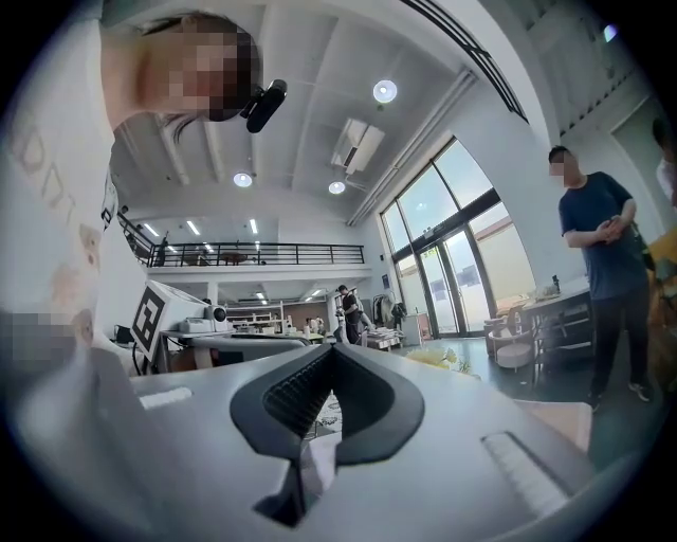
What's the camera depth reading for the surface at (209, 138)? (Unit: metres)

2.99 m

What's the spatial distance between the surface at (290, 140) and the surface at (442, 264)? (Unit: metres)

5.43 m

How much farther than the surface at (290, 140) is the surface at (341, 235) from the camera? (Unit: metres)

2.29 m

how far is the surface at (209, 138) from the surface at (286, 260) in real life
(Unit: metres)

4.47 m

which of the surface at (442, 264) and the surface at (329, 167) does the camera see from farther away

The surface at (329, 167)

In this picture, how far from the camera is the surface at (376, 275)? (Unit: metres)

5.45 m

From where this photo was taken, how far away is the surface at (286, 260)? (Unit: metres)

5.35 m

How far are the surface at (376, 275) and the surface at (341, 235) from each other? (Unit: metres)

2.10 m

